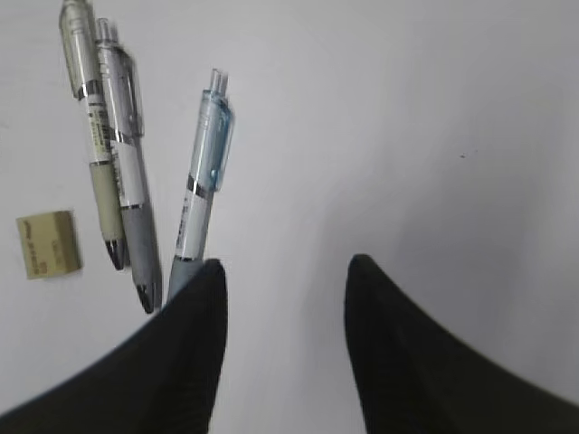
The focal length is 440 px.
[request] Find a blue pen. Give the pixel, then the depth in mm. Not visible? Then just say 'missing'.
[reply] 207,172, 213 mm
